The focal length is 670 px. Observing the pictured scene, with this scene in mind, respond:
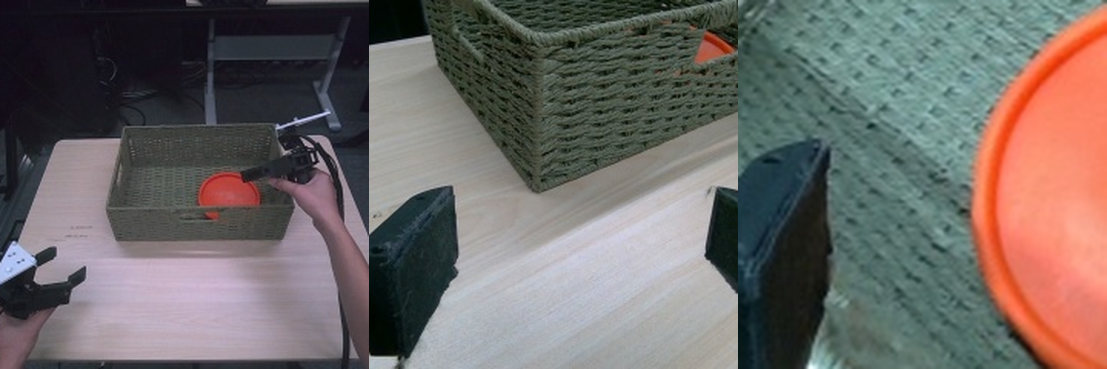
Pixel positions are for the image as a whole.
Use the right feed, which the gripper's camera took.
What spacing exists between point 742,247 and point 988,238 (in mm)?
190

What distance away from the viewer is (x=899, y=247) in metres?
0.295

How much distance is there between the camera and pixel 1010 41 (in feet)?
1.006

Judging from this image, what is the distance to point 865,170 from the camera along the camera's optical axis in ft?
1.047

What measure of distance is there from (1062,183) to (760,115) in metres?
0.182

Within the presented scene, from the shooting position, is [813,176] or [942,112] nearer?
[813,176]

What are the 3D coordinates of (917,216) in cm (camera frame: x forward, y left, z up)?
(29.6, 0.2, -1.4)

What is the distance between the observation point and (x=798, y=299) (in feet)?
0.276

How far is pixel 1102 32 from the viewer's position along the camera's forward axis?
262mm

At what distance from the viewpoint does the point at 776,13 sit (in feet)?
1.273

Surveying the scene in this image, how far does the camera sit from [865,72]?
1.119 ft

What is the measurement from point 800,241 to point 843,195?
235mm

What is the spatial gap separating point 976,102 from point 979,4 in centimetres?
5.5

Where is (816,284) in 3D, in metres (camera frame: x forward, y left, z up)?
(0.093, 0.014, -0.013)

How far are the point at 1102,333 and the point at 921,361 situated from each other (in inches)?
2.55

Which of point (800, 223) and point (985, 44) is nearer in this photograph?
point (800, 223)

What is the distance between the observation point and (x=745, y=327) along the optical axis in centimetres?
7.1

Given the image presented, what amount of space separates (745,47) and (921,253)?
0.179 meters

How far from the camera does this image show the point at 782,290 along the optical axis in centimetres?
7.8

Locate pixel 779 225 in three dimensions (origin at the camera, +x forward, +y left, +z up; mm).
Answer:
(78, 17, -5)

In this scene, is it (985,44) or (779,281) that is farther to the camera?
(985,44)
